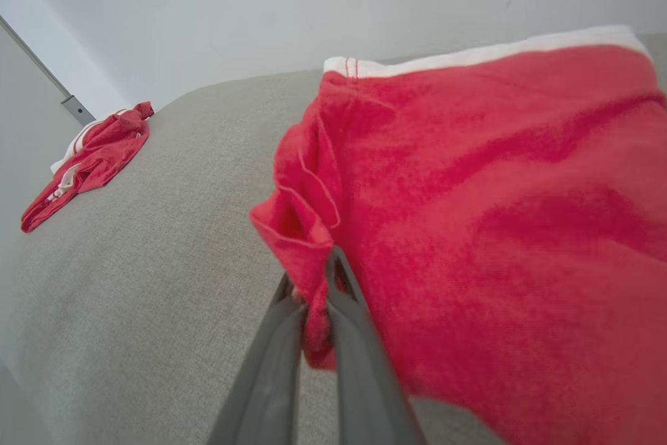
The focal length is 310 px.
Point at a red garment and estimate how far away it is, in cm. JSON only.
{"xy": [113, 140], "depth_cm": 41.2}
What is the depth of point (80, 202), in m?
0.37
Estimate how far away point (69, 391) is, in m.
0.20
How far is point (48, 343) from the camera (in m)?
0.24
